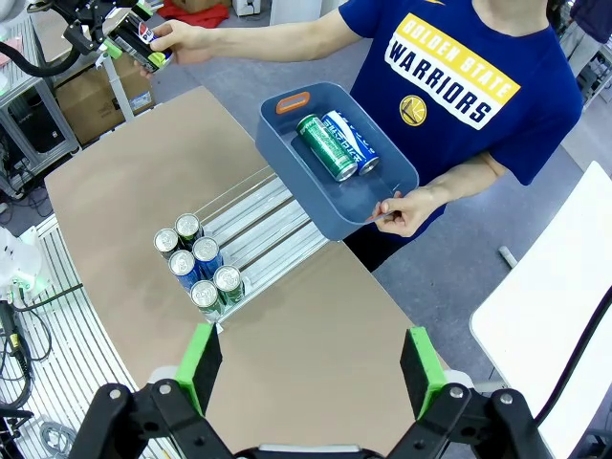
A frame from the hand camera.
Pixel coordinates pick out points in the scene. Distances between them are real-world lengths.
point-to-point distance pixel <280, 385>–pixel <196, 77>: 242.3 cm
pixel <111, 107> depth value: 203.9 cm
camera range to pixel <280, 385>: 70.2 cm
